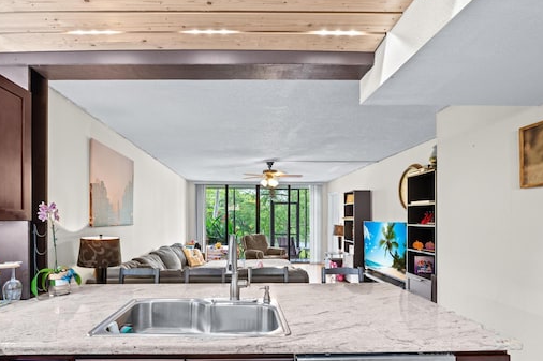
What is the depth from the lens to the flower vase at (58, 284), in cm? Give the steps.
Edge pixels: (60, 272), (60, 296)
True span across the line of sight ≈ 14.0 cm
Apparent span = 296 − 272 = 24 px
Focal length ≈ 370 px
Distance from the camera = focal length × true span ÷ apparent span = 370 × 14.0 ÷ 24 = 215.8 cm
